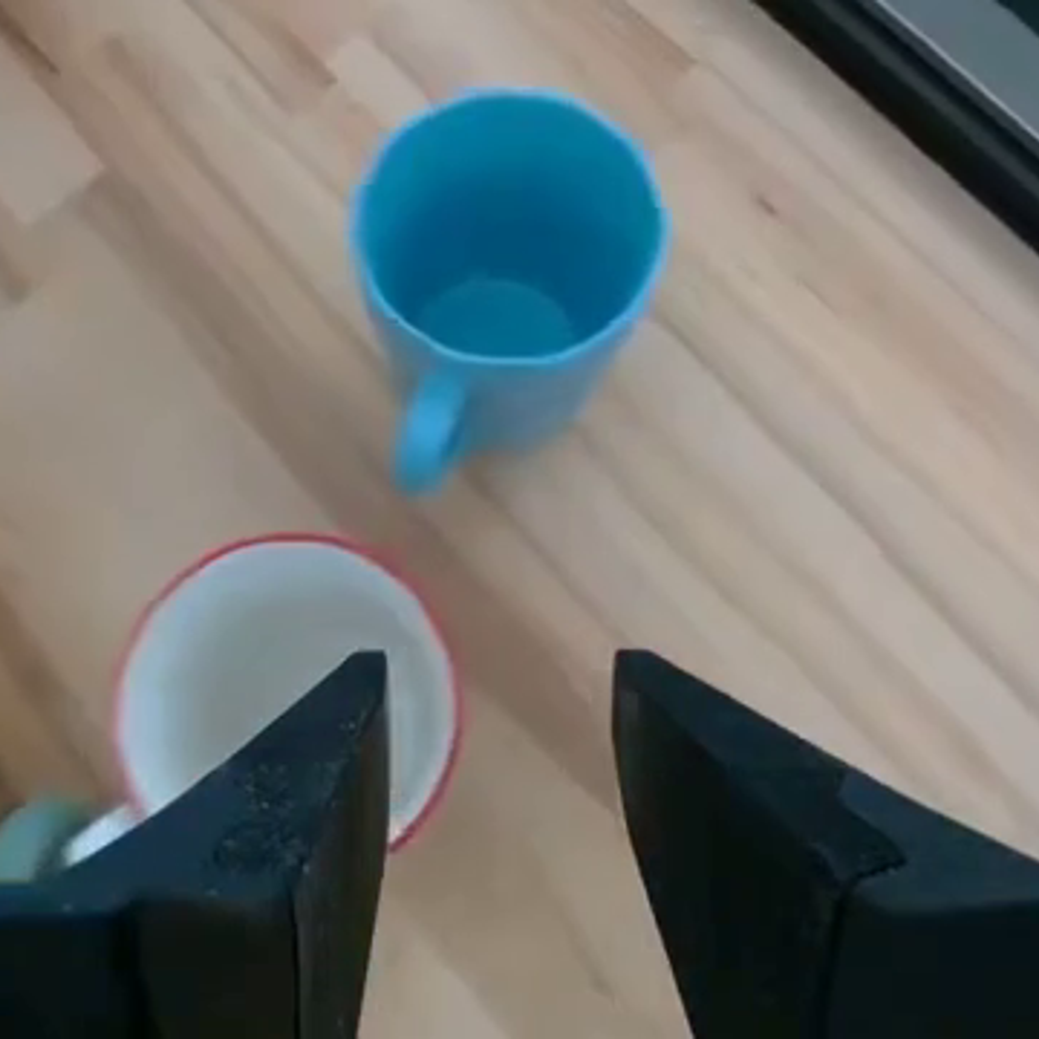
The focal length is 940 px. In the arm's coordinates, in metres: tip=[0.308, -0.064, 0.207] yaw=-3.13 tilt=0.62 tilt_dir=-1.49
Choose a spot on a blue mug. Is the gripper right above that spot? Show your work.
Blue mug: pixel (509, 217)
Going straight down, the gripper lands at: (488, 747)
Offset right in the image ≈ 0.010 m
Offset up in the image ≈ 0.174 m
Image right, in the arm's axes = (cos(yaw), sin(yaw)) = (cos(-3.13), sin(-3.13)) = (-1.000, -0.012)
Image up, in the arm's axes = (-sin(yaw), cos(yaw)) = (0.012, -1.000)
Move = offset right · image right + offset up · image up = 0.010 · (-1.000, -0.012) + 0.174 · (0.012, -1.000) = (-0.008, -0.174) m
Goal = tip + move = (0.308, -0.064) + (-0.008, -0.174) = (0.300, -0.238) m
Length of the move = √((-0.008)² + (-0.174)²) = 0.174 m
Lined up (within 0.02 m)? 0.174 ≥ 0.02, so no
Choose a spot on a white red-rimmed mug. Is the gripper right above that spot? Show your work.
White red-rimmed mug: pixel (287, 601)
Going straight down, the gripper lands at: (488, 747)
Offset right in the image ≈ -0.050 m
Offset up in the image ≈ 0.031 m
Image right, in the arm's axes = (cos(yaw), sin(yaw)) = (cos(-3.13), sin(-3.13)) = (-1.000, -0.012)
Image up, in the arm's axes = (-sin(yaw), cos(yaw)) = (0.012, -1.000)
Move = offset right · image right + offset up · image up = -0.050 · (-1.000, -0.012) + 0.031 · (0.012, -1.000) = (0.050, -0.030) m
Goal = tip + move = (0.308, -0.064) + (0.050, -0.030) = (0.358, -0.094) m
Length of the move = √(0.050² + (-0.030)²) = 0.058 m
Lined up (within 0.02 m)? 0.058 ≥ 0.02, so no
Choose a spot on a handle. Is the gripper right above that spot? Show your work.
Handle: pixel (434, 414)
Going straight down, the gripper lands at: (488, 747)
Offset right in the image ≈ -0.015 m
Offset up in the image ≈ 0.087 m
Image right, in the arm's axes = (cos(yaw), sin(yaw)) = (cos(-3.13), sin(-3.13)) = (-1.000, -0.012)
Image up, in the arm's axes = (-sin(yaw), cos(yaw)) = (0.012, -1.000)
Move = offset right · image right + offset up · image up = -0.015 · (-1.000, -0.012) + 0.087 · (0.012, -1.000) = (0.016, -0.087) m
Goal = tip + move = (0.308, -0.064) + (0.016, -0.087) = (0.324, -0.151) m
Length of the move = √(0.016² + (-0.087)²) = 0.088 m
Lined up (within 0.02 m)? 0.088 ≥ 0.02, so no
